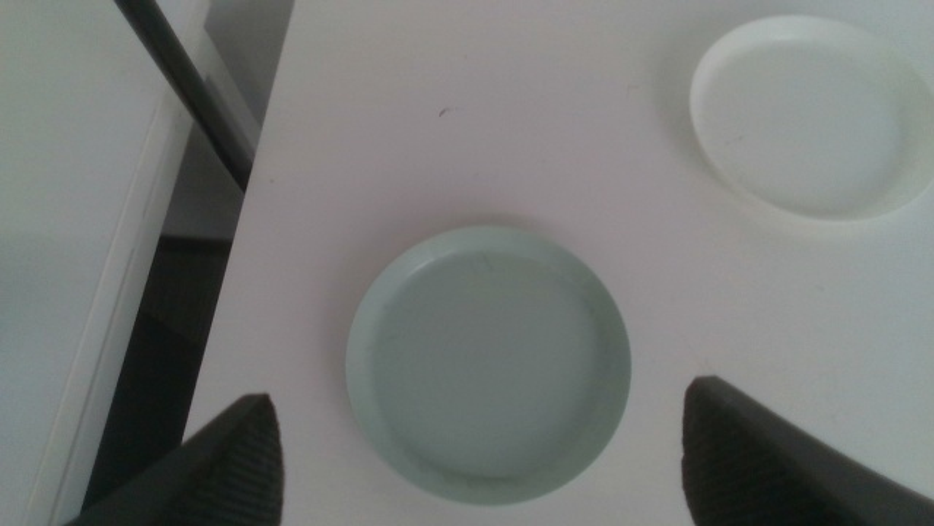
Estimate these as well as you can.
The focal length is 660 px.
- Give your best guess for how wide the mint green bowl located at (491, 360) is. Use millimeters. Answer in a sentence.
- The width across the mint green bowl located at (491, 360) works out to 185 mm.
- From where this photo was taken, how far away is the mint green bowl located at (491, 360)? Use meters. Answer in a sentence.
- In this image, the depth of the mint green bowl located at (491, 360) is roughly 0.446 m.
